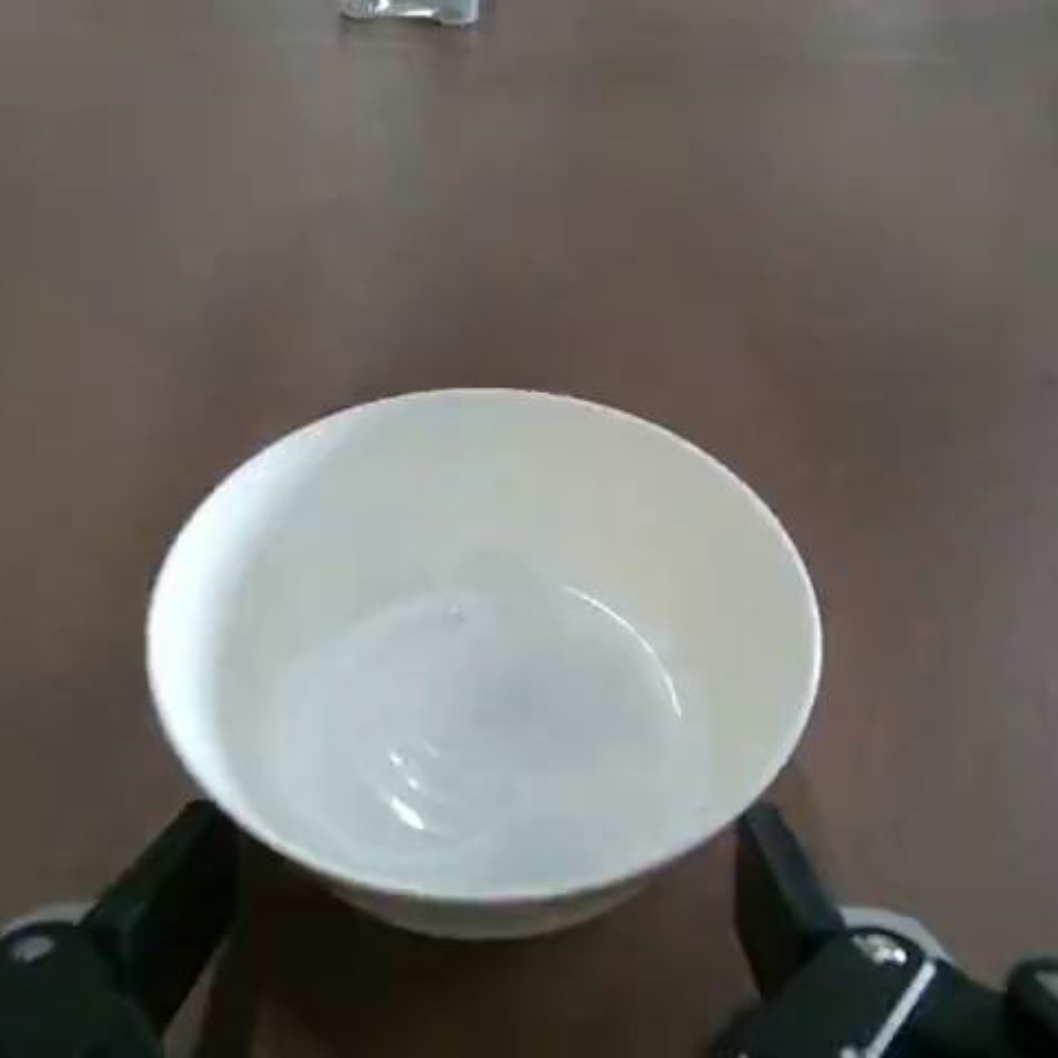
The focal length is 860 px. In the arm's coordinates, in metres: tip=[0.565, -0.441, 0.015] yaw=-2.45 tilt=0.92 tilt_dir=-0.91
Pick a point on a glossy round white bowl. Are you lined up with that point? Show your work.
Glossy round white bowl: pixel (483, 640)
Spot straight below the gripper: (490, 850)
Gap right in the picture: about -0.004 m
Gap up in the picture: about 0.049 m
Picture right, in the arm's axes = (cos(yaw), sin(yaw)) = (cos(-2.45), sin(-2.45)) = (-0.770, -0.638)
Picture up, in the arm's axes = (-sin(yaw), cos(yaw)) = (0.638, -0.770)
Move = gap right * picture right + gap up * picture up = -0.004 * (-0.770, -0.638) + 0.049 * (0.638, -0.770) = (0.034, -0.035) m
Goal = tip + move = (0.565, -0.441) + (0.034, -0.035) = (0.599, -0.476) m
Distance to move = sqrt(0.034^2 + (-0.035)^2) = 0.049 m
Lined up (within 0.02 m)? 0.049 >= 0.02, so no
